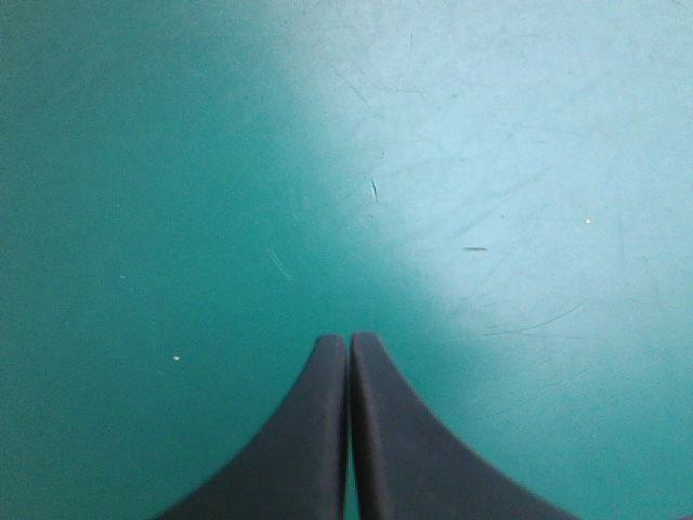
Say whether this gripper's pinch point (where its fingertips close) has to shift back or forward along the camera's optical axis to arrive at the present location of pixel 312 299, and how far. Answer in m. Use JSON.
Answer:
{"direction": "forward", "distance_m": 0.104}

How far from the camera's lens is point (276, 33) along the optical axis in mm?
232

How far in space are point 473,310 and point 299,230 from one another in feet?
0.261

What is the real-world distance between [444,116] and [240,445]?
16.1cm

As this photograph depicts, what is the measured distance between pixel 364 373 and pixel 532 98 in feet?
0.554

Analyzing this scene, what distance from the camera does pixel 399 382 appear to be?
0.093 m

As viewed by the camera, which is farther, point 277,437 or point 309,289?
point 309,289

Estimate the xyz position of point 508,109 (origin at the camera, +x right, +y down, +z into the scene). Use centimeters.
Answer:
(7.0, -5.1, 22.4)

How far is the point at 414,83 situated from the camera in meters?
0.227

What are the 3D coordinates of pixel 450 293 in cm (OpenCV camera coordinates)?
(4.5, 2.5, 22.1)

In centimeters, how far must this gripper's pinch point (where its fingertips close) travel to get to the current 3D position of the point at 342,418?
2.6

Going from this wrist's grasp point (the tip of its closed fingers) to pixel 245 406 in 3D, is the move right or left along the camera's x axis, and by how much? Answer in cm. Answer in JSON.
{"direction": "left", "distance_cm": 4.2}

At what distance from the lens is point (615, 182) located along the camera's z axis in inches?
8.63

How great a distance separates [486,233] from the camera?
8.71 inches

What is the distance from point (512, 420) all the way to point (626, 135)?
124 mm

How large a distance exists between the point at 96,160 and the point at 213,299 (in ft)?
0.258

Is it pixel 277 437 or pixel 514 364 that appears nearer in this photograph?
pixel 277 437

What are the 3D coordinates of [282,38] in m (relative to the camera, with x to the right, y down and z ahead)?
(-0.025, -0.084, 0.232)

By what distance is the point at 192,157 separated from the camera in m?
0.231

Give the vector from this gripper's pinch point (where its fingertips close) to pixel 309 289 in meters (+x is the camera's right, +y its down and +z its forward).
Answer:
(-0.015, -0.007, 0.105)

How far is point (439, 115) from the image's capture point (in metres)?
0.226

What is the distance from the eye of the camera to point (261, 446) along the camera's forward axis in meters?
0.075

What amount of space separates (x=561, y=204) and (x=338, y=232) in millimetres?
92

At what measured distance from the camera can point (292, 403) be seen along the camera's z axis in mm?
87
